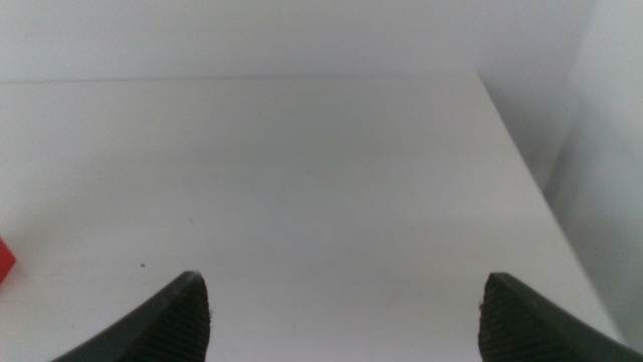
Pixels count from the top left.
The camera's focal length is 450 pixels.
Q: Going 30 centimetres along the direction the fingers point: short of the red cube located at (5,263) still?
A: no
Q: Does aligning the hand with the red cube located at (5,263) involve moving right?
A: no
